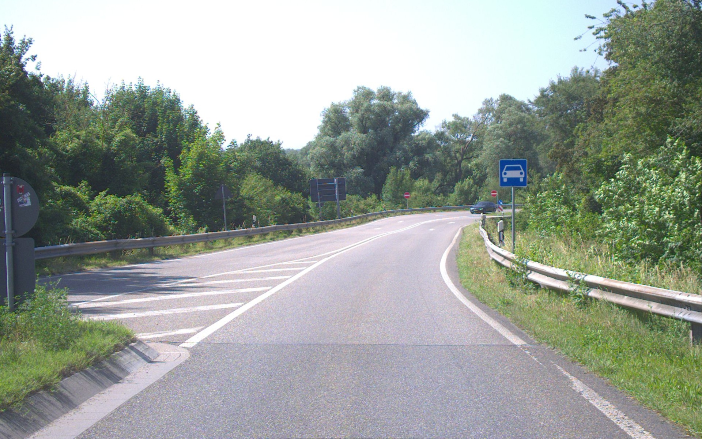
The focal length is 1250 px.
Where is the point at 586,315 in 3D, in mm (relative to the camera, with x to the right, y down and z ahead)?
(3180, 1330, 16777)

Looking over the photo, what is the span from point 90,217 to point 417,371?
40121 mm

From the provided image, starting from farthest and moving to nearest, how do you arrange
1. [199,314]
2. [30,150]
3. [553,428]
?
[30,150]
[199,314]
[553,428]

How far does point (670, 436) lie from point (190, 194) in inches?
2427

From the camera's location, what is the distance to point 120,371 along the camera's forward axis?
1082 cm

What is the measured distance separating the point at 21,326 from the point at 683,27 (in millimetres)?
25274

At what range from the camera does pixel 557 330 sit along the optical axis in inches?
566

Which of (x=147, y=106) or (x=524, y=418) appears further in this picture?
(x=147, y=106)

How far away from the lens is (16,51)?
41.3m

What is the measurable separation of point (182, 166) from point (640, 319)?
53634 mm

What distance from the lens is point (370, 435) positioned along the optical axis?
8276 millimetres

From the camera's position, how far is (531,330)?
1525cm

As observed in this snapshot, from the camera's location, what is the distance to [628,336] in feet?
45.5

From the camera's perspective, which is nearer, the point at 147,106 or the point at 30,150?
the point at 30,150

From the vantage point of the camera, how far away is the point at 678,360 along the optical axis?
11433 millimetres

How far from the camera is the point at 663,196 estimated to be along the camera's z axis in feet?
83.9

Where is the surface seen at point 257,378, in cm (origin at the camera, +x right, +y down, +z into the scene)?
(-80, 142, 1098)

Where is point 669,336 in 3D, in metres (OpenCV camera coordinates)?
(3.17, 1.19, 12.37)

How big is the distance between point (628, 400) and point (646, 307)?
5.26 m

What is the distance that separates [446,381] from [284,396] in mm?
1674

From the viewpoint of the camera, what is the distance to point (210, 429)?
841 cm

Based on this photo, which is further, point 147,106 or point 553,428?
point 147,106

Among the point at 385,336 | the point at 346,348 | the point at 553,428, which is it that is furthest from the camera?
the point at 385,336
